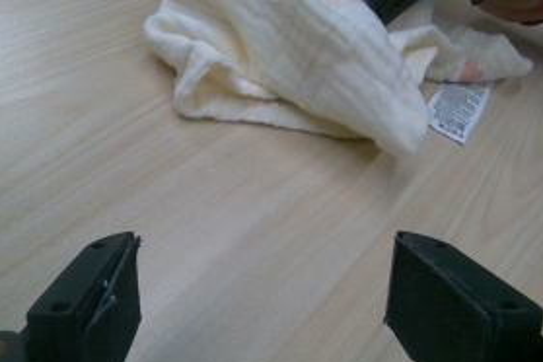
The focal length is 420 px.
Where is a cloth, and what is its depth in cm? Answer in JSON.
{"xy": [289, 63], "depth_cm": 20.3}
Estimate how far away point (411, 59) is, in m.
0.240
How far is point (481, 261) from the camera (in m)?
0.187
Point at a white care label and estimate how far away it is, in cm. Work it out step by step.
Position in the image: (456, 104)
Endpoints: (437, 93), (479, 114)
Apparent span = √((479 - 437)² + (114 - 93)²) = 47 px
Real span ≈ 2.7 cm
Distance = focal length × real span / apparent span = 420 × 2.7 / 47 = 24.1 cm
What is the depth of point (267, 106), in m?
0.213
